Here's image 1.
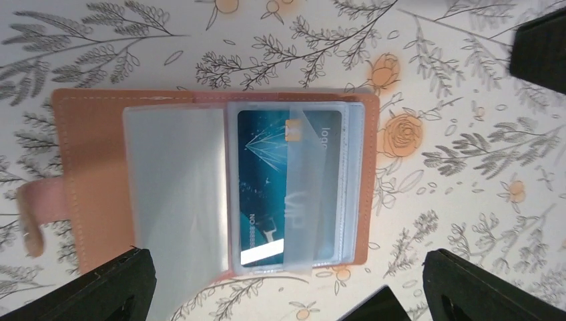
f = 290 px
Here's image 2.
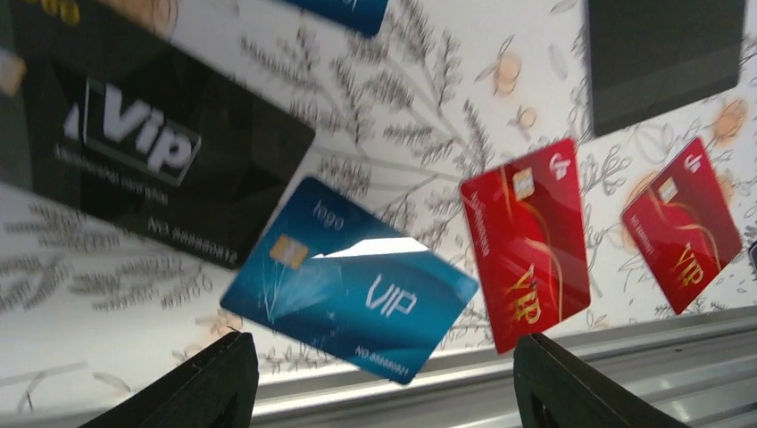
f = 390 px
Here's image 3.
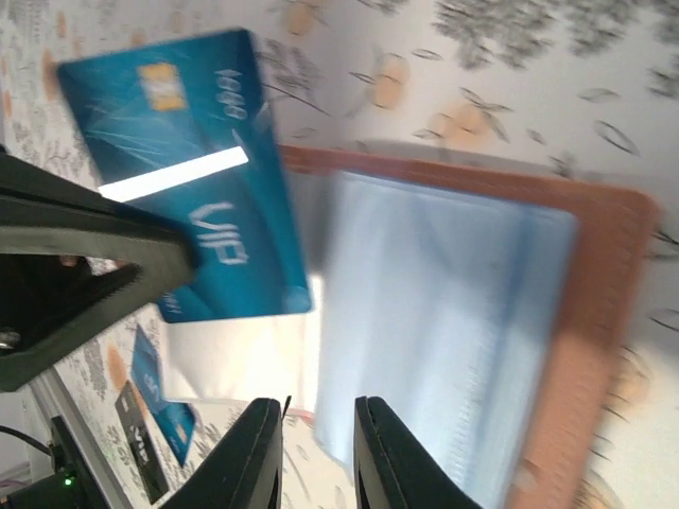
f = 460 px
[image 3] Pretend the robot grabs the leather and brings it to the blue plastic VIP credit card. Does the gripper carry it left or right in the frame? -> left
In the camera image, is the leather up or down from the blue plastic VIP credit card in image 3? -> down
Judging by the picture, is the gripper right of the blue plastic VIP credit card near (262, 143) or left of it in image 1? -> right
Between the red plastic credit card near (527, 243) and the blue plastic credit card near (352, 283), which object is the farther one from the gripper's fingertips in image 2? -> the red plastic credit card
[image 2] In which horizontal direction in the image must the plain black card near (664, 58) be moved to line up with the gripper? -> left
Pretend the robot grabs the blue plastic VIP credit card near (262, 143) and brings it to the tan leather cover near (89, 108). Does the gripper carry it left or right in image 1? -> left
